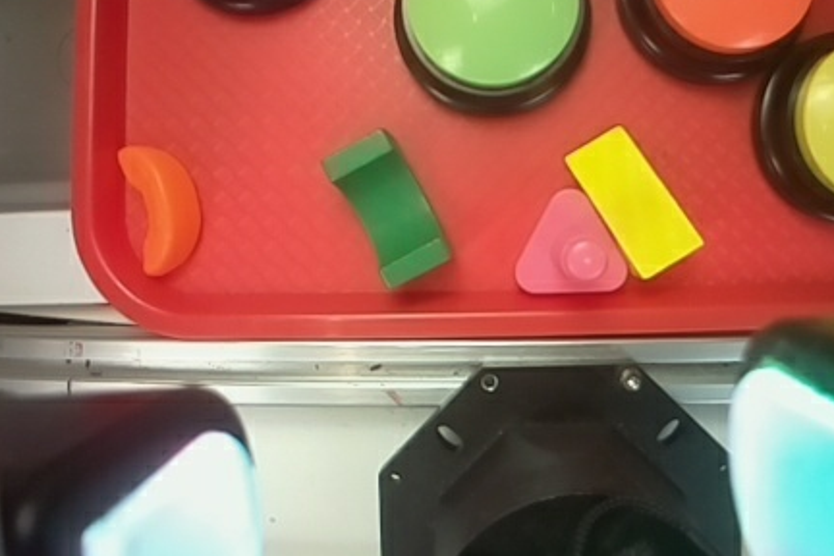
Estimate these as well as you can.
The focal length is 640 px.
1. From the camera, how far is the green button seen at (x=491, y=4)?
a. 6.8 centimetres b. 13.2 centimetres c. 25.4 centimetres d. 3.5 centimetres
c. 25.4 centimetres
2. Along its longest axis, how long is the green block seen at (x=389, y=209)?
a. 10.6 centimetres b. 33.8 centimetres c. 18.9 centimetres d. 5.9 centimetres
d. 5.9 centimetres
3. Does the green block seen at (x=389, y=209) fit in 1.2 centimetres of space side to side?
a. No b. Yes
a. No
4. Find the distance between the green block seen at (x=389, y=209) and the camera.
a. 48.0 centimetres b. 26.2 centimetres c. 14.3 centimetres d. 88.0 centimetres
b. 26.2 centimetres
